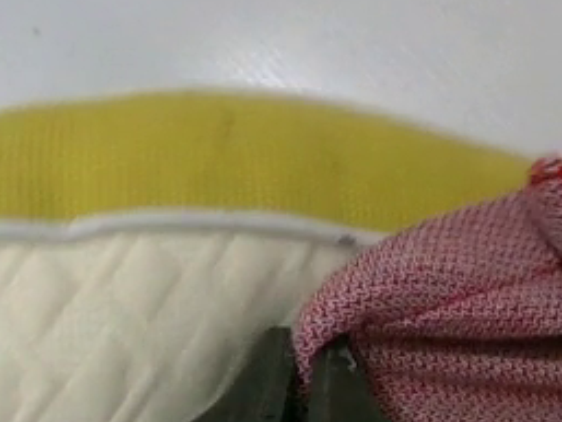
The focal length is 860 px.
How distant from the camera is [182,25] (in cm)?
50.4

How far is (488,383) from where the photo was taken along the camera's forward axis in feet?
0.462

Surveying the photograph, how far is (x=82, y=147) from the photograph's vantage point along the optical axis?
0.168 meters

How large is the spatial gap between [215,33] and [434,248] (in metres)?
0.376

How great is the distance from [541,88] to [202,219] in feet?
1.118

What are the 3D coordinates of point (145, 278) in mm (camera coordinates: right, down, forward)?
(-24, 12, 154)

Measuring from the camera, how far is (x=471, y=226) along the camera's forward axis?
0.492 ft

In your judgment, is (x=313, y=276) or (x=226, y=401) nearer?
(x=226, y=401)

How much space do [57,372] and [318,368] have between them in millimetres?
53

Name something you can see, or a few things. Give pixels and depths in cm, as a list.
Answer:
- pillowcase hem [497,267]: 14.5 cm
- pillow [38,355]: 15.1 cm

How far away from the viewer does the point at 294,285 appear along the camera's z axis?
154mm

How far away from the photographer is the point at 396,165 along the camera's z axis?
0.171 m

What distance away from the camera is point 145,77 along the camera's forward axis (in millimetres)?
501

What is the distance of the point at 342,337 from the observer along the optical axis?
13.7cm

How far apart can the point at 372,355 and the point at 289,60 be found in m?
0.362

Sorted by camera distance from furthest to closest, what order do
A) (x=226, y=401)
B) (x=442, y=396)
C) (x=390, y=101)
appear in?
(x=390, y=101) → (x=442, y=396) → (x=226, y=401)

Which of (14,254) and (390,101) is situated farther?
(390,101)

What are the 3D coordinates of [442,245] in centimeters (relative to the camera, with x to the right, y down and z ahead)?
(2.7, 0.6, 14.5)
